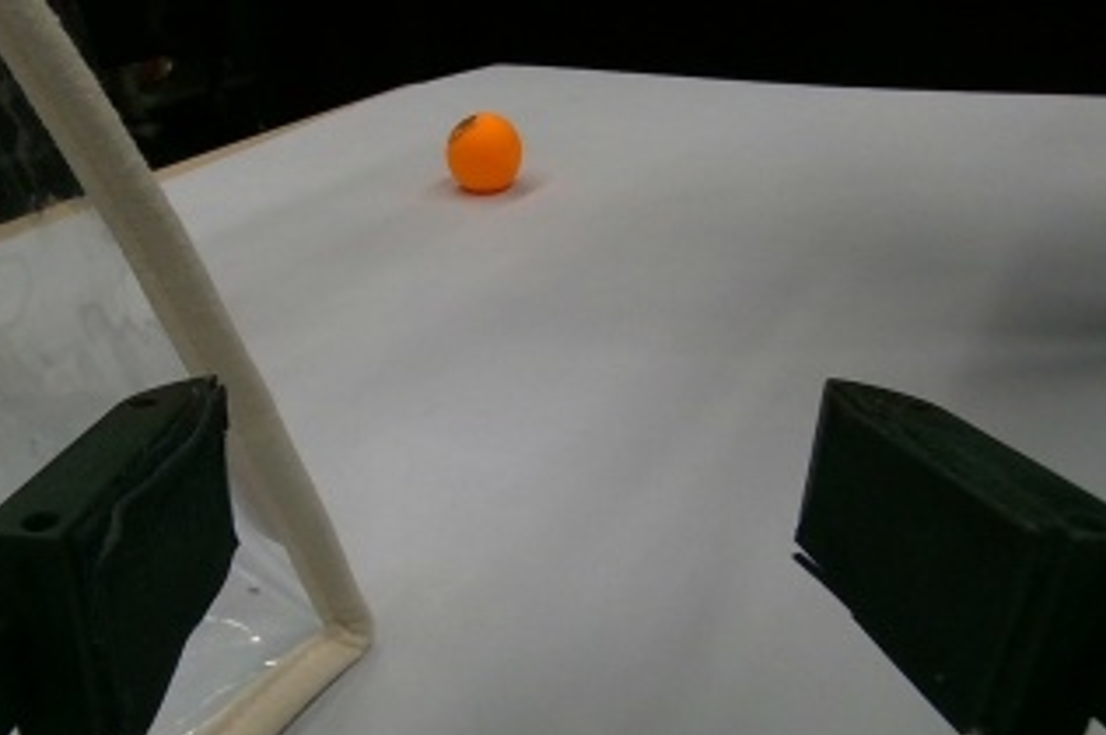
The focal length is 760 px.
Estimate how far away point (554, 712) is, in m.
0.154
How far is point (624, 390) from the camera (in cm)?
24.8
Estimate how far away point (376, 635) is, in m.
0.173
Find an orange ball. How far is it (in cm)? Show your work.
Pixel: (484, 148)
Edge pixels: (483, 113), (483, 190)
Apparent span = 190 - 113 = 77 px
Actual span ≈ 3.8 cm
Distance = focal length · actual span / apparent span = 760 · 3.8 / 77 = 37.5 cm
